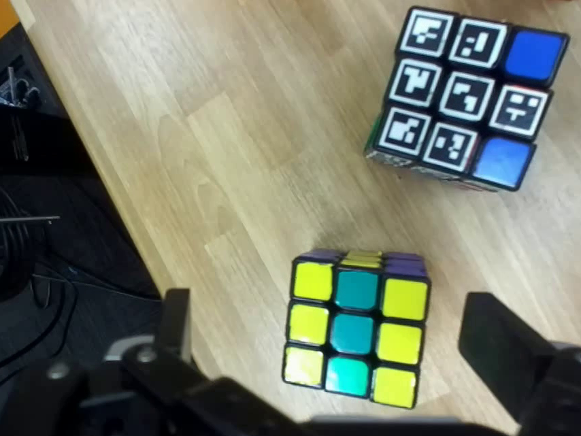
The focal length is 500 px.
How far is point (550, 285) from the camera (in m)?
0.221
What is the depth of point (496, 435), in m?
0.094
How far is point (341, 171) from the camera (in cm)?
24.4
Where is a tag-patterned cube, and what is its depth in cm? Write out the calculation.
Pixel: (464, 95)
Opposite edges: (391, 73), (542, 119)
Size in pixels = sqrt((542 - 391)^2 + (119 - 73)^2) = 158 px
Actual size: about 5.2 cm
Distance from the camera = focal length * actual size / size in pixels = 500 * 5.2 / 158 = 16.5 cm
